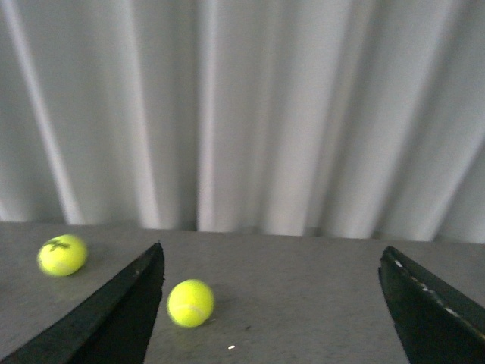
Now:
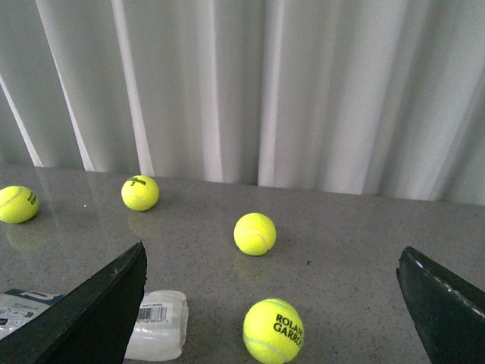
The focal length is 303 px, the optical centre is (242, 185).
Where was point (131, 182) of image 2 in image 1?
[51, 246]
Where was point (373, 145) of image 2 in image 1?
[311, 191]
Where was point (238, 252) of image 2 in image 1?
[174, 322]
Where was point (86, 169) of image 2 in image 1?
[2, 219]
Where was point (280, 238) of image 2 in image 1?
[219, 299]
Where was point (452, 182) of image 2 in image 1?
[384, 219]
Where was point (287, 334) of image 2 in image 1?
out of view
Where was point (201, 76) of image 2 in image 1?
[130, 124]
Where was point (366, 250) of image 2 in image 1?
[305, 306]
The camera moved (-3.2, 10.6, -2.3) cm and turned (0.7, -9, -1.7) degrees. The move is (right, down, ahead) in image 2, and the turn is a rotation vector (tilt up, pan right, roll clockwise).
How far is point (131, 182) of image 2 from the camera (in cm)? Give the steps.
In image 1: (51, 246)
Lens distortion: small
Without the rotation = (51, 246) rotated by (-0.7, 9, 1.7) degrees = (110, 240)
Disparity in y = 240 - 182 = 58 px
Pixels from centre = 240 - 185 = 55 px
Depth = (focal length * move down - pixels from centre * move ahead) / disparity = (303 * 10.6 - 55 * (-2.3)) / 58 = (3211.8 - (-126.5)) / 58 = 3338.3 / 58 = 57.6 cm
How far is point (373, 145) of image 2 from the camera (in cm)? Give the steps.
In image 1: (311, 191)
Lens distortion: small
Without the rotation = (311, 191) rotated by (-0.7, 9, 1.7) degrees = (363, 198)
Disparity in y = 198 - 145 = 53 px
Pixels from centre = 198 - 185 = 13 px
Depth = (focal length * move down - pixels from centre * move ahead) / disparity = (303 * 10.6 - 13 * (-2.3)) / 53 = (3211.8 - (-29.9)) / 53 = 3241.7 / 53 = 61.2 cm
